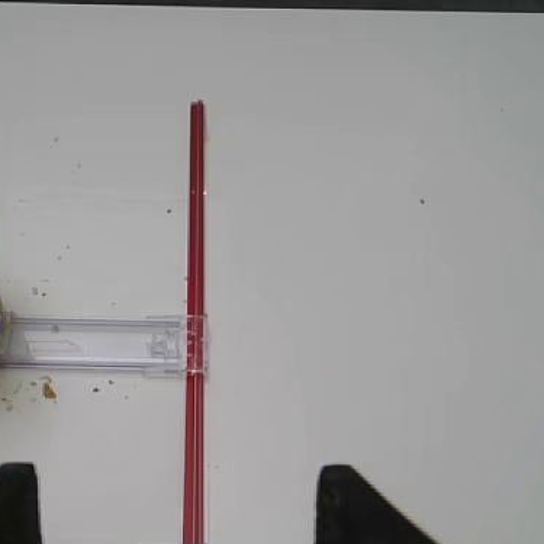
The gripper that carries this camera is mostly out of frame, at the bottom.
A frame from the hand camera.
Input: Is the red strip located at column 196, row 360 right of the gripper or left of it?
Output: right
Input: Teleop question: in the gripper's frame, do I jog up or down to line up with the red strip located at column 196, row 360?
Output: down
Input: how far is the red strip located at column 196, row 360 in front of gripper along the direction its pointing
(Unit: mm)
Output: 267 mm
